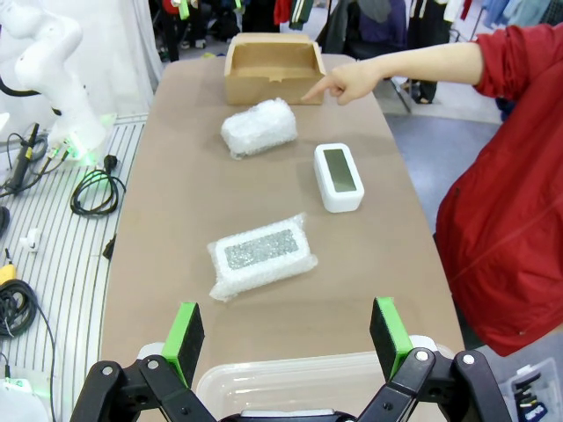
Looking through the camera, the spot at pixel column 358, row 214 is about 592 mm away.
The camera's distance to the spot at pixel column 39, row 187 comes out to 772 mm.
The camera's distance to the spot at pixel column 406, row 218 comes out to 592 mm.
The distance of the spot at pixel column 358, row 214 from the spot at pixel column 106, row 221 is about 595 mm.
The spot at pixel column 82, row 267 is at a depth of 648 mm.
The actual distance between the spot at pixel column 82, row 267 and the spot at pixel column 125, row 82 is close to 1554 mm.
